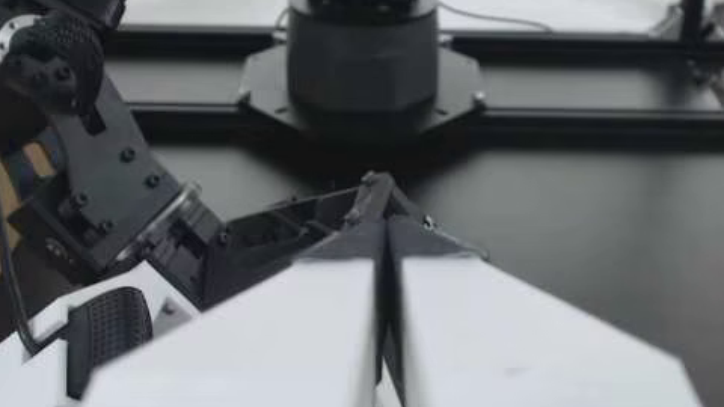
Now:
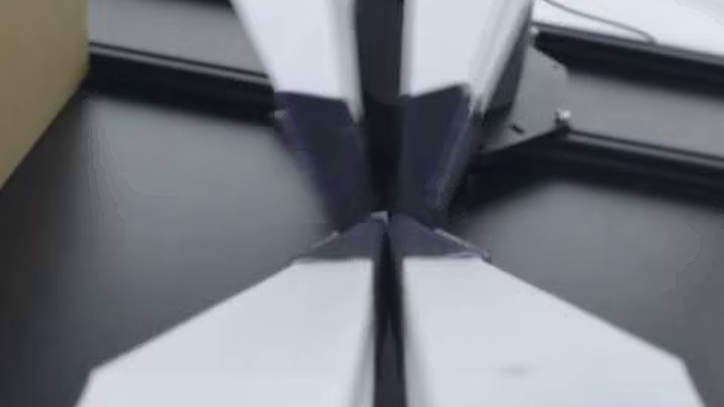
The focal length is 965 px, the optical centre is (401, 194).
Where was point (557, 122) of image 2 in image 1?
[474, 103]
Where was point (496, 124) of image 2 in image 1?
[424, 111]
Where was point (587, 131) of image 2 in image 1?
[501, 106]
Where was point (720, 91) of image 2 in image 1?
[612, 61]
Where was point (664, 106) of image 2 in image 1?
[566, 79]
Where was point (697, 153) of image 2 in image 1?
[594, 109]
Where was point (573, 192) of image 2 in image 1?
[497, 156]
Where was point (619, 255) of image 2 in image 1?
[539, 196]
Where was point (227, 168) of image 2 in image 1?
[207, 181]
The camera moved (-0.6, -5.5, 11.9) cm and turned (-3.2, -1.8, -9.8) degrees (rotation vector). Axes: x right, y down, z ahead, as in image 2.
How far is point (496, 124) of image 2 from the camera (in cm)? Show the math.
Match in image 1: (424, 111)
Lens distortion: small
With the camera's turn undone = (424, 111) rotated by (3.2, 1.8, 9.8) degrees = (473, 64)
Shift in y = 64 - 124 = -60 px
Pixels from centre = 64 - 194 = -130 px
Depth = (focal length * move down - pixels from centre * move ahead) / shift = (965 * (-5.5) - (-130) * 11.9) / (-60) = (-5307.5 - (-1547)) / (-60) = -3760.5 / (-60) = 62.7 cm
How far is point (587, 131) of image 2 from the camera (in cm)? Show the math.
Match in image 1: (501, 106)
Lens distortion: small
With the camera's turn undone = (501, 106) rotated by (3.2, 1.8, 9.8) degrees = (551, 72)
Shift in y = 72 - 131 = -59 px
Pixels from centre = 72 - 194 = -122 px
Depth = (focal length * move down - pixels from centre * move ahead) / shift = (965 * (-5.5) - (-122) * 11.9) / (-59) = (-5307.5 - (-1451.8)) / (-59) = -3855.7 / (-59) = 65.4 cm
